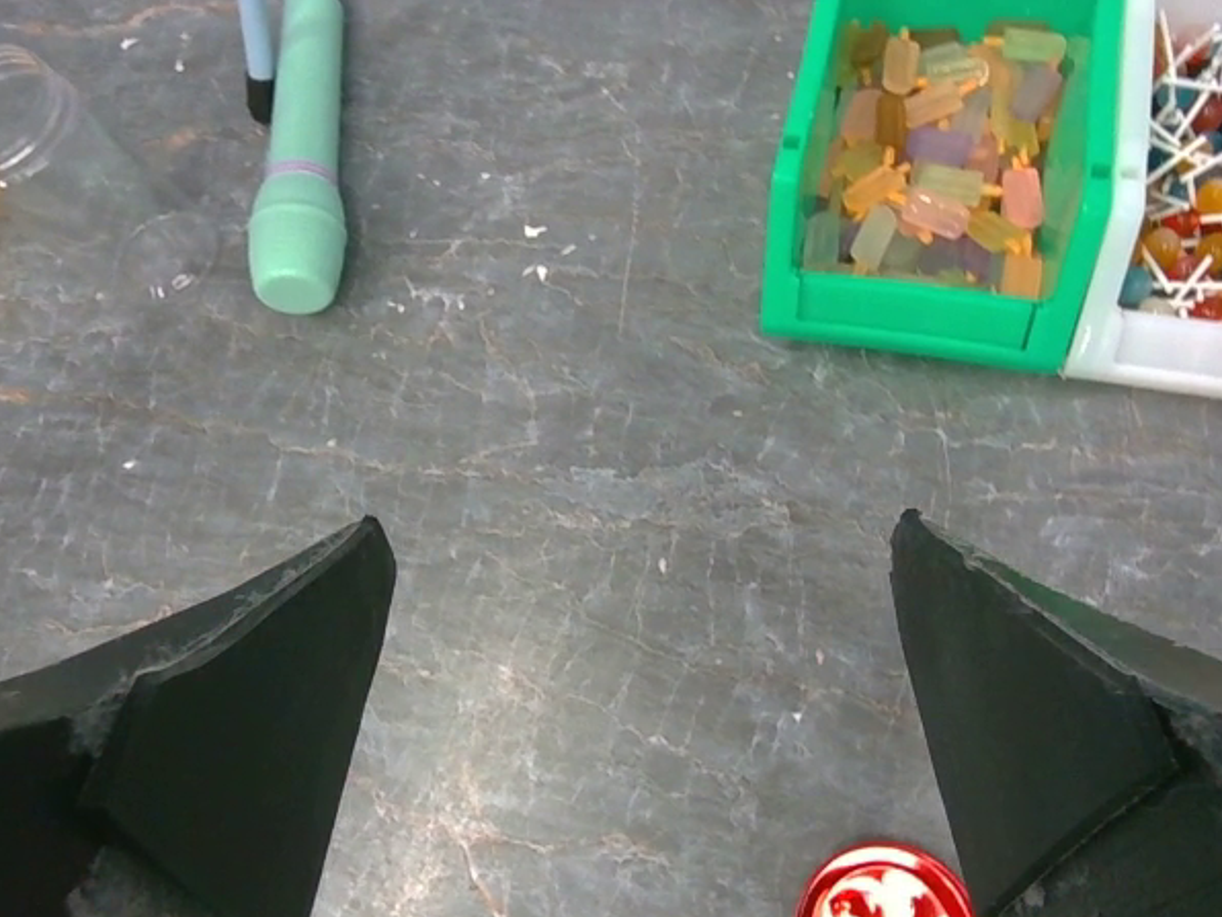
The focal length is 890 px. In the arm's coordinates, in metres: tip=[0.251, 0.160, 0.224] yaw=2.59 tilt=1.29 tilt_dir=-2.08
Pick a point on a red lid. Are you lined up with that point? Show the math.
Red lid: at (884, 885)
Spot straight below the gripper: (730, 694)
Offset right in the image: about 0.052 m
Offset up in the image: about -0.067 m
Image right, in the arm's axes = (cos(yaw), sin(yaw)) = (cos(2.59), sin(2.59)) = (-0.852, 0.524)
Image up, in the arm's axes = (-sin(yaw), cos(yaw)) = (-0.524, -0.852)
Move = offset right * image right + offset up * image up = 0.052 * (-0.852, 0.524) + (-0.067) * (-0.524, -0.852) = (-0.009, 0.084) m
Target = tip + move = (0.251, 0.160) + (-0.009, 0.084) = (0.242, 0.244) m
Distance to move = sqrt((-0.009)^2 + 0.084^2) = 0.084 m
Lined up (within 0.02 m)? 0.084 >= 0.02, so no
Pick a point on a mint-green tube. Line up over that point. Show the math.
Mint-green tube: at (298, 238)
Spot straight below the gripper: (730, 694)
Offset right in the image: about -0.190 m
Offset up in the image: about 0.204 m
Image right, in the arm's axes = (cos(yaw), sin(yaw)) = (cos(2.59), sin(2.59)) = (-0.852, 0.524)
Image up, in the arm's axes = (-sin(yaw), cos(yaw)) = (-0.524, -0.852)
Move = offset right * image right + offset up * image up = -0.190 * (-0.852, 0.524) + 0.204 * (-0.524, -0.852) = (0.055, -0.273) m
Target = tip + move = (0.251, 0.160) + (0.055, -0.273) = (0.306, -0.113) m
Distance to move = sqrt(0.055^2 + (-0.273)^2) = 0.278 m
Lined up already (within 0.02 m)? 0.278 >= 0.02, so no
